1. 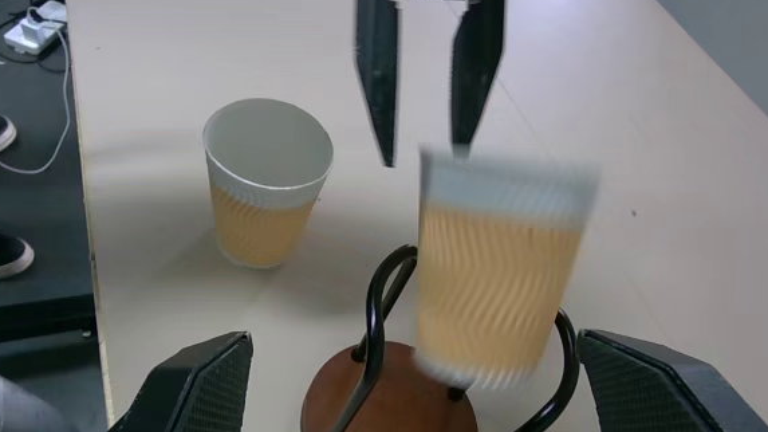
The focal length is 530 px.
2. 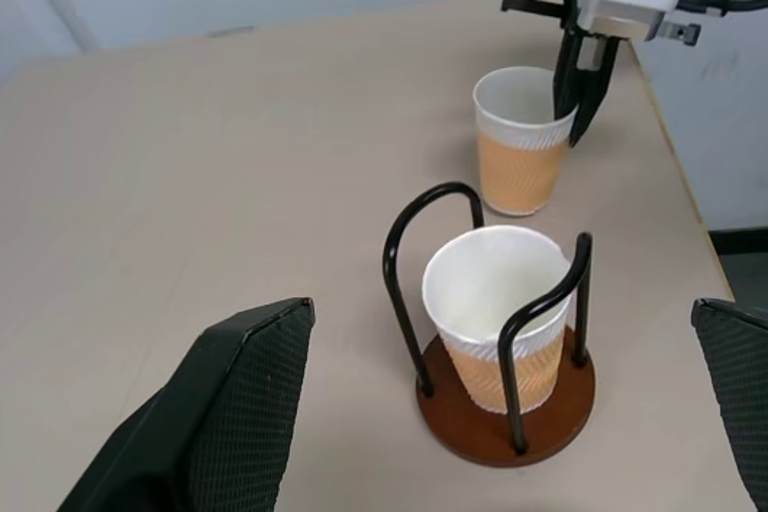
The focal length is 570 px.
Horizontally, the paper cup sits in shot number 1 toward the left.
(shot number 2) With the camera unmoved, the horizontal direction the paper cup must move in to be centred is left.
